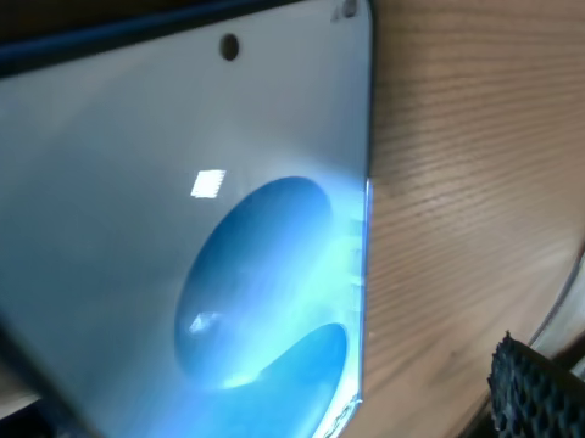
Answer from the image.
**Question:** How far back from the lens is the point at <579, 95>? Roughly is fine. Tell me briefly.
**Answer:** Close to 15 cm.

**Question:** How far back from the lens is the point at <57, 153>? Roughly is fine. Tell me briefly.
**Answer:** Close to 6 cm.

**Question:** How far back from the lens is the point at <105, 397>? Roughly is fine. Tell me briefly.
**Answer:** Close to 7 cm.

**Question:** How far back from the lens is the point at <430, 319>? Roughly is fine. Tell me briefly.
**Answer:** Close to 17 cm.

